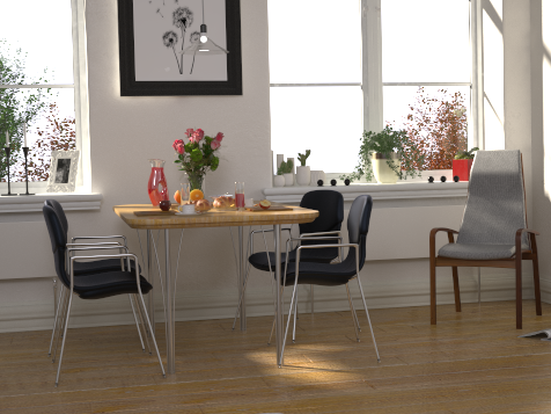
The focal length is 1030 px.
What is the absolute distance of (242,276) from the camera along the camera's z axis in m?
5.95

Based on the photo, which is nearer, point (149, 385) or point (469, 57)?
point (149, 385)

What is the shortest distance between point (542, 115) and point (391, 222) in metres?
1.23

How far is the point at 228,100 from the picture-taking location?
6400 millimetres

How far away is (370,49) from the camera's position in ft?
22.8

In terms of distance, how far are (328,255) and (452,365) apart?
1254 millimetres

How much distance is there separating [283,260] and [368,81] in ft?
5.68

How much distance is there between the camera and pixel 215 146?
576 cm

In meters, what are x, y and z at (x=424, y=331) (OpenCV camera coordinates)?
(0.84, 0.70, 5.78)

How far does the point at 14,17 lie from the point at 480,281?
3.45 metres

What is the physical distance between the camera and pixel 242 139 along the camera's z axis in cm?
643

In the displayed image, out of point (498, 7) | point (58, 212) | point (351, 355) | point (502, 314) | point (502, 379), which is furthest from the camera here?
point (498, 7)

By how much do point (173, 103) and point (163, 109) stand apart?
0.07 m

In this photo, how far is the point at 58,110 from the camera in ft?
21.6

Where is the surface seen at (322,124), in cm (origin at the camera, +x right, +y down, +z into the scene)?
(32, -56, 695)

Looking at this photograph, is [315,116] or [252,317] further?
[315,116]

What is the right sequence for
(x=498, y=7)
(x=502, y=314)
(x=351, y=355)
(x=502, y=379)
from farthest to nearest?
(x=498, y=7) → (x=502, y=314) → (x=351, y=355) → (x=502, y=379)

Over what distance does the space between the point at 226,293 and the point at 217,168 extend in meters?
0.78

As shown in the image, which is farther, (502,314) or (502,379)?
(502,314)

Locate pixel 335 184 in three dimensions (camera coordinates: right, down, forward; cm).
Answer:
(38, -14, 656)

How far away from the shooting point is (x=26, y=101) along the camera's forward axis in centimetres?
655

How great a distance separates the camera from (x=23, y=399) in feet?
14.6

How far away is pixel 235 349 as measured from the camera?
5418mm
